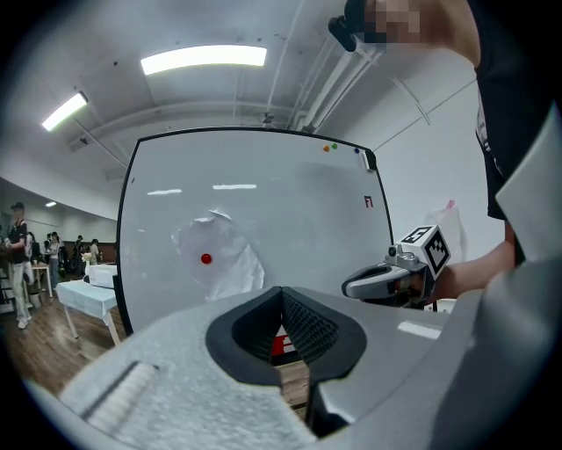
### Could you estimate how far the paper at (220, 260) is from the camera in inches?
14.9

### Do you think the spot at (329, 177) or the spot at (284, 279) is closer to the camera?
spot at (284, 279)

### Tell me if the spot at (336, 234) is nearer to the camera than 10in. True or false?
False

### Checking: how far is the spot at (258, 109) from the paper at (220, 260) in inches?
105.7

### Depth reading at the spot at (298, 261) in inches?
17.1

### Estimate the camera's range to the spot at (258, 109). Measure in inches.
76.5

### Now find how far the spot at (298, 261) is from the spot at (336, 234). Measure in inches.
7.4

